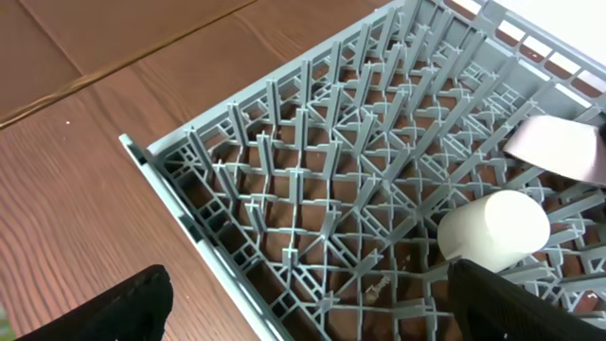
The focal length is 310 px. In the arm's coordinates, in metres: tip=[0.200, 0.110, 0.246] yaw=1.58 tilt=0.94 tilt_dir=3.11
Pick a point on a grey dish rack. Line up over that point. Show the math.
Grey dish rack: at (399, 104)
Where the gripper would land: (288, 315)
Offset right in the picture ≈ 0.130 m
Offset up in the picture ≈ 0.244 m
Picture right, in the arm's axes = (cos(yaw), sin(yaw)) = (cos(1.58), sin(1.58)) = (-0.009, 1.000)
Picture up, in the arm's axes = (-sin(yaw), cos(yaw)) = (-1.000, -0.009)
Move = offset right × picture right + offset up × picture up = 0.130 × (-0.009, 1.000) + 0.244 × (-1.000, -0.009) = (-0.245, 0.128) m
Target = tip + move = (0.200, 0.110) + (-0.245, 0.128) = (-0.045, 0.238) m
Length of the move = √((-0.245)² + 0.128²) = 0.276 m
Lined up before the move (within 0.02 m)? 0.276 ≥ 0.02, so no
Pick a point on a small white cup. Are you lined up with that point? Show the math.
Small white cup: at (495, 230)
Where the gripper would land: (288, 315)
Offset right in the picture ≈ 0.176 m
Offset up in the picture ≈ 0.064 m
Picture right, in the arm's axes = (cos(yaw), sin(yaw)) = (cos(1.58), sin(1.58)) = (-0.009, 1.000)
Picture up, in the arm's axes = (-sin(yaw), cos(yaw)) = (-1.000, -0.009)
Move = offset right × picture right + offset up × picture up = 0.176 × (-0.009, 1.000) + 0.064 × (-1.000, -0.009) = (-0.066, 0.175) m
Target = tip + move = (0.200, 0.110) + (-0.066, 0.175) = (0.134, 0.285) m
Length of the move = √((-0.066)² + 0.175²) = 0.187 m
Lined up (within 0.02 m)? 0.187 ≥ 0.02, so no
